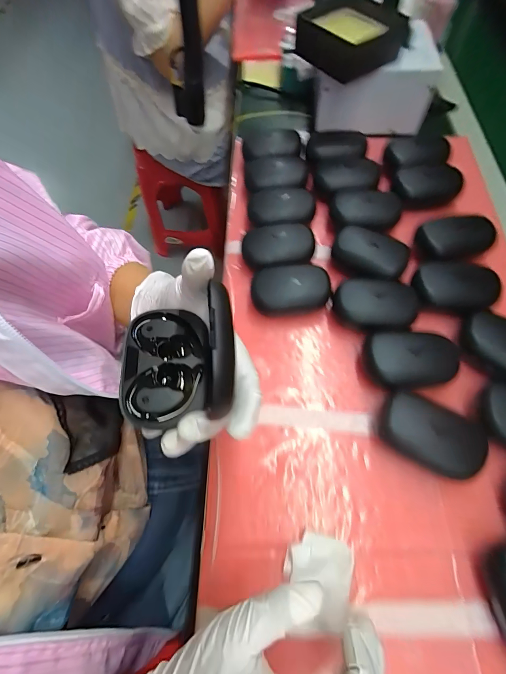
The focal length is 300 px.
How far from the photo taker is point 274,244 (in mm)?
350

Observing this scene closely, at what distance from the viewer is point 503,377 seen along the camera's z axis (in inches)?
10.74

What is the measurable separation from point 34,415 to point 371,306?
0.290 meters

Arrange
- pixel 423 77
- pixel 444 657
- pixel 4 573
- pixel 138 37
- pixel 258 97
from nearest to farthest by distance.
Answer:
1. pixel 4 573
2. pixel 444 657
3. pixel 423 77
4. pixel 258 97
5. pixel 138 37

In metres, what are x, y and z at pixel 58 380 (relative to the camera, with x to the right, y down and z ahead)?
(-0.106, 0.024, 0.165)

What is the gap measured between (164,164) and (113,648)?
1095 millimetres

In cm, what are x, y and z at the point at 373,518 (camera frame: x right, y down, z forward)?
(10.1, 15.2, 25.4)

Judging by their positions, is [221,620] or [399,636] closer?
[221,620]

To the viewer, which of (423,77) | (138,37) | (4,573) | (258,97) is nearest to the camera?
(4,573)

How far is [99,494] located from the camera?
193mm

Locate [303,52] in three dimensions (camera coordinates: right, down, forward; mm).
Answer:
(68, -380, 403)

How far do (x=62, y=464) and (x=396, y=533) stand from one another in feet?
0.838

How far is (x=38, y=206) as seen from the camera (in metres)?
0.178

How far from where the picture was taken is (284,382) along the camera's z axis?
1.017 feet

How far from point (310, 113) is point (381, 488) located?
0.541 meters

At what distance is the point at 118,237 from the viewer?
0.999 ft

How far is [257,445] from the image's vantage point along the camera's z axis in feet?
0.925

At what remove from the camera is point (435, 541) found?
246mm

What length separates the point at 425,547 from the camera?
0.803ft

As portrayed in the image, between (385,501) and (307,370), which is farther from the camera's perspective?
(307,370)

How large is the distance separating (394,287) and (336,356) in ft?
0.308

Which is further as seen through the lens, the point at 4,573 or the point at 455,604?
the point at 455,604

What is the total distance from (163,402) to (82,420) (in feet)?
0.178
